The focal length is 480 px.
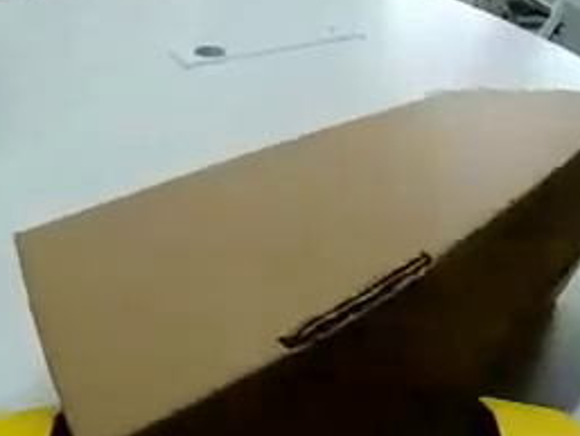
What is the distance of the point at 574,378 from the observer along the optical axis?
25.9 cm

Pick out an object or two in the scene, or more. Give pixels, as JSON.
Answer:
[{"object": "brown cardboard shoe box", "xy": [328, 269]}]

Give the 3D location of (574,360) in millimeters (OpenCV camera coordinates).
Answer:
(191, 97, 270)

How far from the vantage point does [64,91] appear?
1.572ft

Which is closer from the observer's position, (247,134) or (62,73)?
(247,134)

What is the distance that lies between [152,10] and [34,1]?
0.918 ft

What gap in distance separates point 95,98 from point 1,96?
0.126 meters

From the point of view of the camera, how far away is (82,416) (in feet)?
0.293

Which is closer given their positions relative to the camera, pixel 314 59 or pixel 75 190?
pixel 75 190

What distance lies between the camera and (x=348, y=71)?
57.3 cm

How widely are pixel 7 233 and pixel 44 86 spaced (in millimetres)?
253

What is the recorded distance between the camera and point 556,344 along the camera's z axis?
280 millimetres

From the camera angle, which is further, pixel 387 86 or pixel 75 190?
pixel 387 86

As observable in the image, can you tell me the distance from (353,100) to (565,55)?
1.896 ft

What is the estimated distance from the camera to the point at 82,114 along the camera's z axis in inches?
17.49

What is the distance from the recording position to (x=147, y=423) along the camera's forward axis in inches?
3.41

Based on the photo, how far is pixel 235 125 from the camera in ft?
1.474

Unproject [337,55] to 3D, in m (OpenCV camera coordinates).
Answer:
(0.064, -0.215, 0.609)
